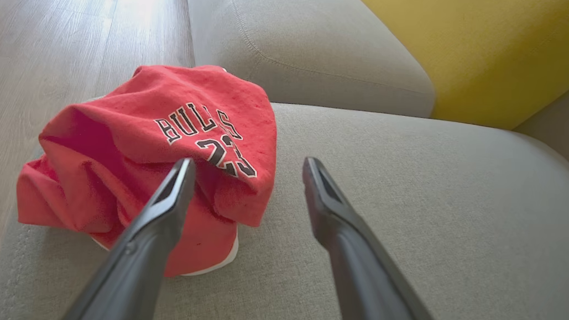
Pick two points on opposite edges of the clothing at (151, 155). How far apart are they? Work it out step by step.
Actual size ≈ 15.0 cm
Edges: (52, 119), (268, 199)
Apparent size = sqrt((268 - 52)^2 + (199 - 119)^2) = 230 px
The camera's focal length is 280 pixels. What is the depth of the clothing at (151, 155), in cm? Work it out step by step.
Distance = focal length * actual size / apparent size = 280 * 15.0 / 230 = 18.3 cm
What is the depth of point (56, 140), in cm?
18.1
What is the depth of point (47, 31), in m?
0.908
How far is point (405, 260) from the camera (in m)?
0.272
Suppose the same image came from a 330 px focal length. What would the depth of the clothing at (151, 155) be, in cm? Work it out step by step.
Distance = focal length * actual size / apparent size = 330 * 15.0 / 230 = 21.5 cm
